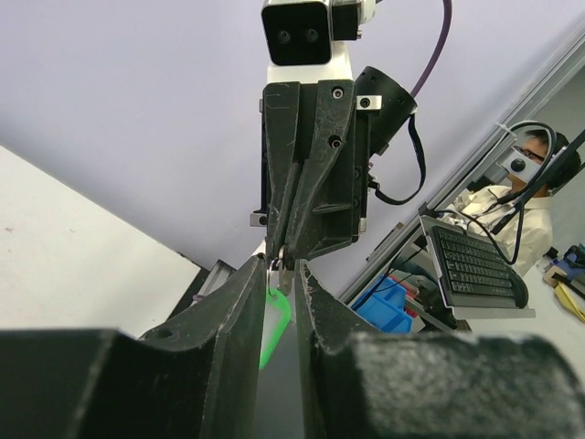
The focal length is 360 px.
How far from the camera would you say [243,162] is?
75.4 centimetres

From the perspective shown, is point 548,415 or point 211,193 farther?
point 211,193

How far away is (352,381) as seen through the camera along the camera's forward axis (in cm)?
3.1

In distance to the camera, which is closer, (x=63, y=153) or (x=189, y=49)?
(x=189, y=49)

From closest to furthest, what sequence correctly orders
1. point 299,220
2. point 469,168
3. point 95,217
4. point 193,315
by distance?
point 193,315
point 299,220
point 469,168
point 95,217

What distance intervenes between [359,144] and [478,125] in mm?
528

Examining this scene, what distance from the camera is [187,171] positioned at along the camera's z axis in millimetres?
775

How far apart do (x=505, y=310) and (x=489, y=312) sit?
8.8 centimetres

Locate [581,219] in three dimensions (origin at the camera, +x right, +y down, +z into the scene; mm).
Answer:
(2219, -28, 2705)

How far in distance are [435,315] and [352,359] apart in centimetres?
150.3

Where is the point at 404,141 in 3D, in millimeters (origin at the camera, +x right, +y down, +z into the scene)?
(218, -157, 685)

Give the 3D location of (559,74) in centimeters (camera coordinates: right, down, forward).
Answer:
(43.5, -24.1, 57.4)

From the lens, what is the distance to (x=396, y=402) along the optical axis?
0.098 feet

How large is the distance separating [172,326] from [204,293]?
72.4 cm

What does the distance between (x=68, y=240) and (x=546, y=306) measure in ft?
8.949

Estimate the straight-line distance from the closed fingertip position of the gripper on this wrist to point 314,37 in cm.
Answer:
15.3

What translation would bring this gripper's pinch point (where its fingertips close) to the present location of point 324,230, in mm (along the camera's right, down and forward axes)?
(25, -13, 65)

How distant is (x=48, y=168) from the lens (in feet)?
2.665

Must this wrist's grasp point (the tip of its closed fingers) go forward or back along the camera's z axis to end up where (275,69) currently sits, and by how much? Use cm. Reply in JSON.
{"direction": "forward", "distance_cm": 8.8}

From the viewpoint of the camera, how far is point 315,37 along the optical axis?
0.222m

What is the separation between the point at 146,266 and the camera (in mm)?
740

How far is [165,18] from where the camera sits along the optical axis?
654 millimetres

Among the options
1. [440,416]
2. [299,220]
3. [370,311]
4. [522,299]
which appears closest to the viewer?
[440,416]

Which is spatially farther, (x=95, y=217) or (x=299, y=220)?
(x=95, y=217)

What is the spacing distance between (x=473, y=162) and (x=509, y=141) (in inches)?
2.60

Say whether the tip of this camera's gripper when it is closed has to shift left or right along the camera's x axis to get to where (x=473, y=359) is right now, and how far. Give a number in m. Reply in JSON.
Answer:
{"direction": "right", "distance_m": 0.021}

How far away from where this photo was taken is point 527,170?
0.610 meters
